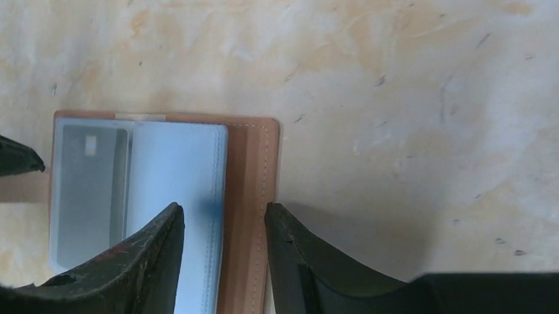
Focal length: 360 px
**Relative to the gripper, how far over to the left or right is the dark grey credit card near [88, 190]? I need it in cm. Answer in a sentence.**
The side offset from the fingertips to the dark grey credit card near [88, 190] works out to 7.9 centimetres left.

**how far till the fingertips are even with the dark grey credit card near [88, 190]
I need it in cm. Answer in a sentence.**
In the pointing direction, the distance still to close between the jaws and the dark grey credit card near [88, 190] is 3.8 centimetres.

